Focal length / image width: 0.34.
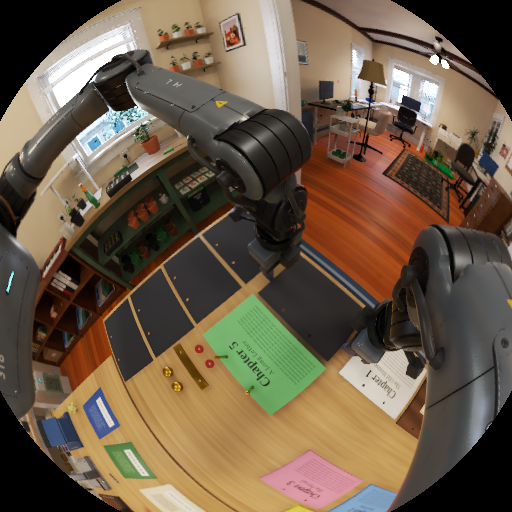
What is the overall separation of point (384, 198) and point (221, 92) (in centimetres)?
223.7

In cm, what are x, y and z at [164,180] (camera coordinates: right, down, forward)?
(-65.7, -54.2, 105.3)

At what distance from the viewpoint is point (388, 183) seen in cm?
174.9

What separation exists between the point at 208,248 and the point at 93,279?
2.05 meters

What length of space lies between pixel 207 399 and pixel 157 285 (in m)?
0.33

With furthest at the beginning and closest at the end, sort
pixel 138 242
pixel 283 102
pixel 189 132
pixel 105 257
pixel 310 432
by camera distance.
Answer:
pixel 138 242
pixel 105 257
pixel 283 102
pixel 310 432
pixel 189 132

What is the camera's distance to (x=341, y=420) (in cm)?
21.2

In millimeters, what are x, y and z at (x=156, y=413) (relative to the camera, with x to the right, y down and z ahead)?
(-244, 386, 251)

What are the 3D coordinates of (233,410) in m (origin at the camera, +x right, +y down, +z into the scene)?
(-0.047, 0.320, 0.259)

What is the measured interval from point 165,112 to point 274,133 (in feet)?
0.40

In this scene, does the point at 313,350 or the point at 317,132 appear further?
the point at 317,132

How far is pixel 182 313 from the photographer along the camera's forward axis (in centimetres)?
38.4

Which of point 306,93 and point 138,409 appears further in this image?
point 306,93

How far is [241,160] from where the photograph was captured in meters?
0.12

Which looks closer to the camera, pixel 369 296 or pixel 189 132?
pixel 189 132

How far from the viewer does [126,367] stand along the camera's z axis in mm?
314

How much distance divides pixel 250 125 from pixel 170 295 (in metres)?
0.43

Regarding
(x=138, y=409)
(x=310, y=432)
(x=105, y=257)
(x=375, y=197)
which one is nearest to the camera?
(x=310, y=432)

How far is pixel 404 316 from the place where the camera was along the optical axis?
113mm

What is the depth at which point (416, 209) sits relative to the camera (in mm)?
1475

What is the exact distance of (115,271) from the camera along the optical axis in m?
1.44

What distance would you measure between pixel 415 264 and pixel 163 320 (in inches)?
18.87

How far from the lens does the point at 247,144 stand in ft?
0.37
